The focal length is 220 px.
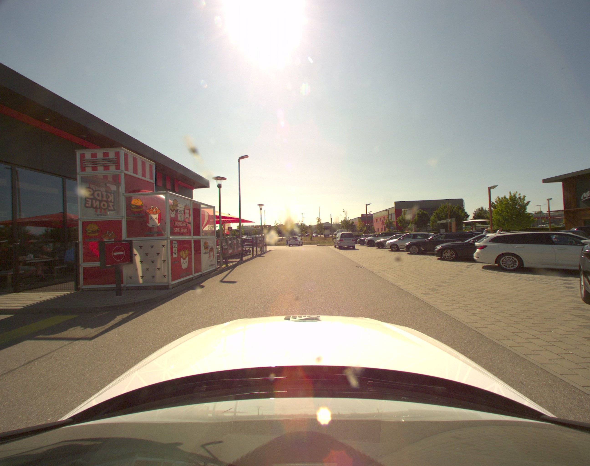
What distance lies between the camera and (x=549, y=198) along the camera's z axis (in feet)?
110

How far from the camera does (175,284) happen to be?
612 cm

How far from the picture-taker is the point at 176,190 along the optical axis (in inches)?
688

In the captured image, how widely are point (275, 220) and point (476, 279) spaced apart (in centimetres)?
3842

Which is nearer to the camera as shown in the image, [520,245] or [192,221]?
[192,221]

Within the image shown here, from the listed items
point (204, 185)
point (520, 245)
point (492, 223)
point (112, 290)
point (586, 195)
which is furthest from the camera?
point (586, 195)

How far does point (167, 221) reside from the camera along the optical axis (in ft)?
19.0

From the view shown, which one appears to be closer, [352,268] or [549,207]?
[352,268]

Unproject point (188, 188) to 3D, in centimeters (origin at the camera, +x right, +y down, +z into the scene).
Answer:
(-977, -379, 1949)

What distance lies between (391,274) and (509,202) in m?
22.5

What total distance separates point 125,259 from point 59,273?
16.5 ft

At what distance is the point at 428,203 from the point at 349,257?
75.7 m

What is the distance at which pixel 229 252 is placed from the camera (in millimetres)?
10197

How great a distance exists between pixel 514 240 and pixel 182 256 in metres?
11.6

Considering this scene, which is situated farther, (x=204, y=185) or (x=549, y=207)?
(x=549, y=207)

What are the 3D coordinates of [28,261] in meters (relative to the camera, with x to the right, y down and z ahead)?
(-8.21, 0.88, 6.69)

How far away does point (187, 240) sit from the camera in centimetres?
678

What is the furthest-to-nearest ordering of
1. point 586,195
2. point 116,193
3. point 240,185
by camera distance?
point 586,195, point 240,185, point 116,193

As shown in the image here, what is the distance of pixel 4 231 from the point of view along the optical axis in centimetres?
4168

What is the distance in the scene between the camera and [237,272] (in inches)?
346

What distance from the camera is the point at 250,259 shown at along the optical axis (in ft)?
43.8

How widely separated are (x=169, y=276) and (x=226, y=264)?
161 inches

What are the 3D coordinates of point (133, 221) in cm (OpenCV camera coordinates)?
(-466, -29, 621)
